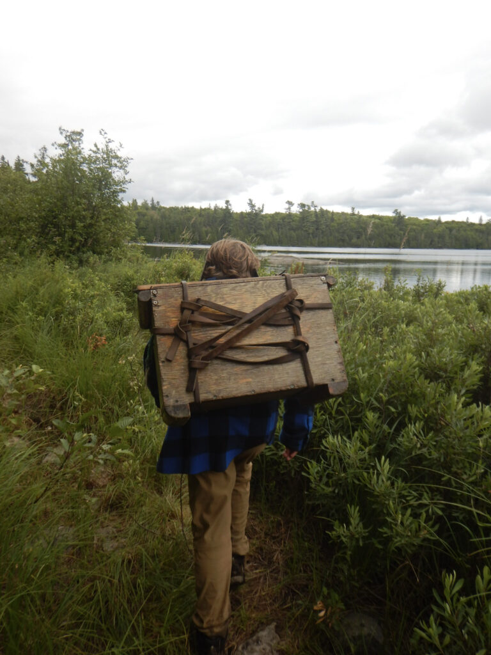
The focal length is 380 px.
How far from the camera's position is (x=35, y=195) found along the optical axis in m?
11.1

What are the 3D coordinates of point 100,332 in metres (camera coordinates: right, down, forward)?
(-1.69, 0.06, 4.36)

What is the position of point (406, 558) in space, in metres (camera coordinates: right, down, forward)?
(0.76, 1.09, 1.76)

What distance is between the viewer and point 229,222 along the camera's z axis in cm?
2211

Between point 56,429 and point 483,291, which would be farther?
point 483,291

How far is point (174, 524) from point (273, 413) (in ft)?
3.53

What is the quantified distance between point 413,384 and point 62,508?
2.24 meters

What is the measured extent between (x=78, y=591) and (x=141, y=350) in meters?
2.84

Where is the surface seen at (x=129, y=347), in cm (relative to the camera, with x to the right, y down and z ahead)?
(-131, 22, 423)

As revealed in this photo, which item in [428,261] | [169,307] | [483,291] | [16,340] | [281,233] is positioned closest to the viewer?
[169,307]

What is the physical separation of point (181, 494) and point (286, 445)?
986 mm

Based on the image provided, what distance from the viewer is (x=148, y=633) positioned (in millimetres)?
1689

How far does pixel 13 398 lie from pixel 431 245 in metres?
62.0

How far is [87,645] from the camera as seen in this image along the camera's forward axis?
162 centimetres

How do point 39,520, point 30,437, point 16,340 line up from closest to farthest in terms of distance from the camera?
point 39,520 < point 30,437 < point 16,340

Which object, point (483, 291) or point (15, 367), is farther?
point (483, 291)

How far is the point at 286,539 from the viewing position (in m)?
2.35

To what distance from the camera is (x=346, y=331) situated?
4.06 m

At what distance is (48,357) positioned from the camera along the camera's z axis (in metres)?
3.55

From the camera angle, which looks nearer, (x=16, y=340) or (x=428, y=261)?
(x=16, y=340)

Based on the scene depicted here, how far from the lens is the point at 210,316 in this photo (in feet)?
4.82

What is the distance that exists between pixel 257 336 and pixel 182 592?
4.65 ft

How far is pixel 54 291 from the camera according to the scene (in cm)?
492
